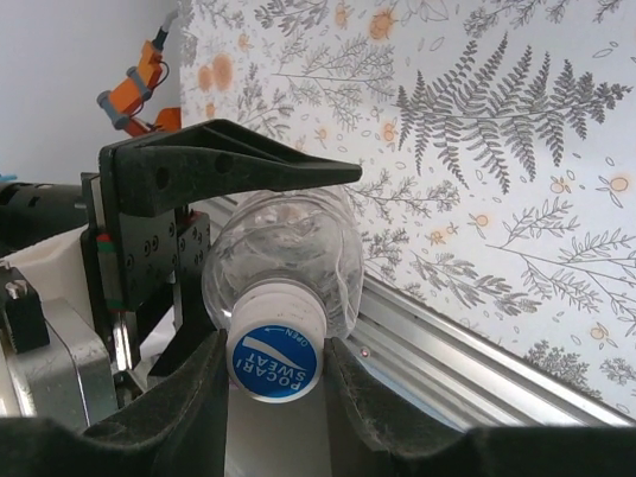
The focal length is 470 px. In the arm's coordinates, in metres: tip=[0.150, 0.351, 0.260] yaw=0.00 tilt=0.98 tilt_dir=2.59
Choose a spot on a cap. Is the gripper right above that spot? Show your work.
Cap: at (275, 356)
Spot straight below the gripper: (593, 217)
Offset right in the image: about 0.010 m, after correcting for the viewing angle (in raw pixels, the point is left of the landing spot)
Offset up in the image: about 0.003 m
Image right, in the arm's axes = (cos(yaw), sin(yaw)) = (cos(0.00), sin(0.00)) = (1.000, 0.000)
Image up, in the arm's axes = (-sin(yaw), cos(yaw)) = (0.000, 1.000)
Move = offset right * image right + offset up * image up = 0.010 * (1.000, 0.000) + 0.003 * (0.000, 1.000) = (0.010, 0.003) m
Goal = tip + move = (0.150, 0.351) + (0.010, 0.003) = (0.160, 0.354) m
Distance to move = sqrt(0.010^2 + 0.003^2) = 0.010 m
Lined up (within 0.02 m)? 0.010 < 0.02, so yes
